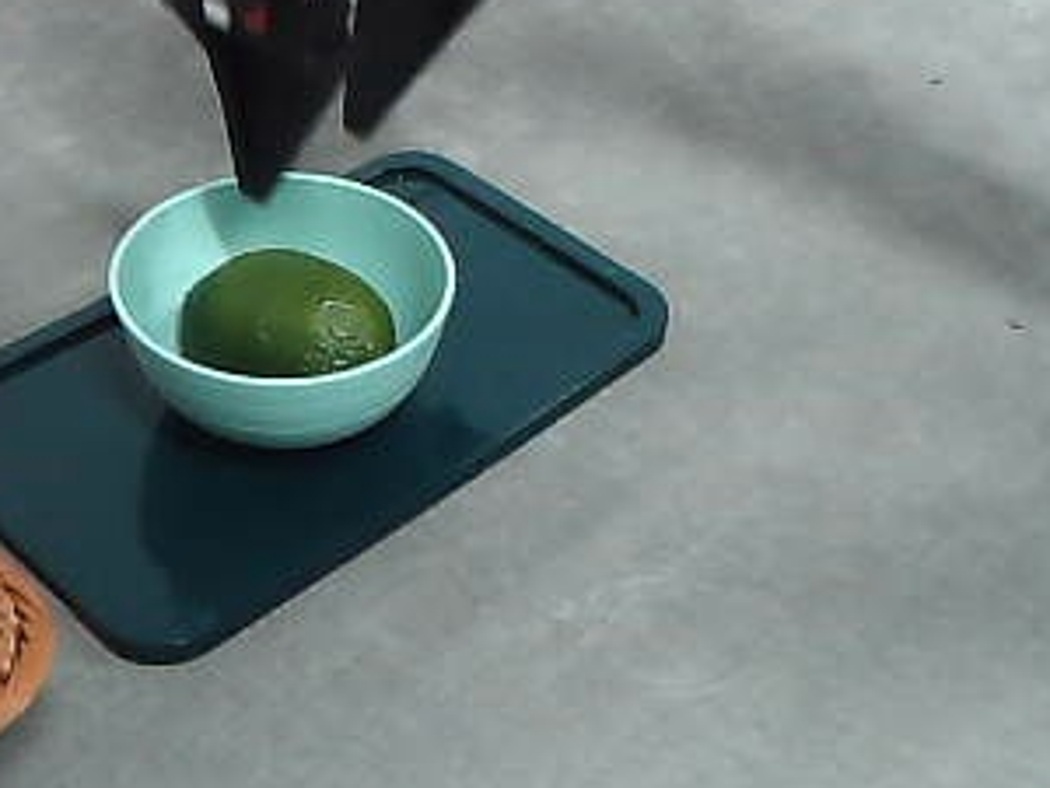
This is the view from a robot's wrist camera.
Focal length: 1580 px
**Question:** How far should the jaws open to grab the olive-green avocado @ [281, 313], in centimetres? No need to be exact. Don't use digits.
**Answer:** seven centimetres

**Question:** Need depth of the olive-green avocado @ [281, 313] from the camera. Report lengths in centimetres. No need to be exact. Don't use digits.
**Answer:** fifty-six centimetres

